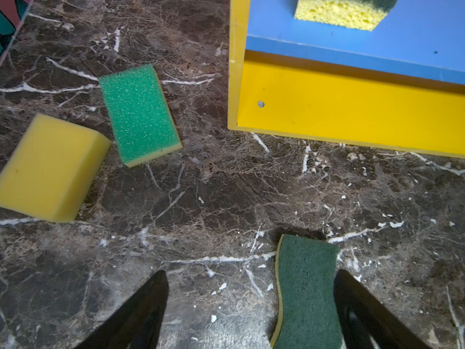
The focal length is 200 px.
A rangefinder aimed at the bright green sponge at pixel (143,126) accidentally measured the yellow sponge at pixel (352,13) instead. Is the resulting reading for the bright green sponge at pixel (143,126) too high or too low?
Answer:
too low
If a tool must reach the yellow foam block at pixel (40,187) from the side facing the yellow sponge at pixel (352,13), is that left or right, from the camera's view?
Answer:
right
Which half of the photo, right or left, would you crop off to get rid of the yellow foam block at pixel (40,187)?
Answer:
left
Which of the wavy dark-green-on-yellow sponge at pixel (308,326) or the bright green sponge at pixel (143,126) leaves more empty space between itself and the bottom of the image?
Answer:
the bright green sponge
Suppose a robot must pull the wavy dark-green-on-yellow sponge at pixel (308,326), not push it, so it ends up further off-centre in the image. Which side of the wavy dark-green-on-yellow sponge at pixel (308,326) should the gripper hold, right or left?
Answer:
right
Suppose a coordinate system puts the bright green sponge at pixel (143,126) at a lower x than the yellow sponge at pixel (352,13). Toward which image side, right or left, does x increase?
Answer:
right
